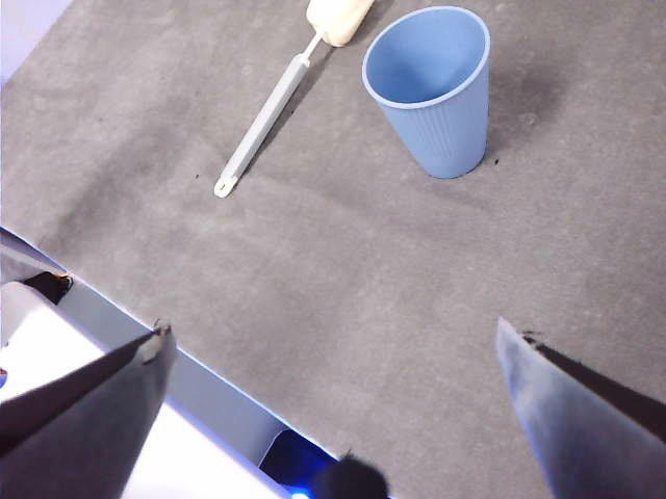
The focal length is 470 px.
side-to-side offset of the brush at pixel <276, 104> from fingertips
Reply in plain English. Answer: 6.5 cm to the left, more or less.
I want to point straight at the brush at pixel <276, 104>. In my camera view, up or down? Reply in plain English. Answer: Nudge it up.
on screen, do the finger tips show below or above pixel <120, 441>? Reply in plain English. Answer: The finger tips appear above pixel <120, 441> in the camera image.
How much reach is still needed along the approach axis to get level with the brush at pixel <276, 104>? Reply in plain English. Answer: The brush at pixel <276, 104> is 38.0 cm ahead.
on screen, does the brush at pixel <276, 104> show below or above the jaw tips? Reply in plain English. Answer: The brush at pixel <276, 104> appears above the jaw tips in the image.
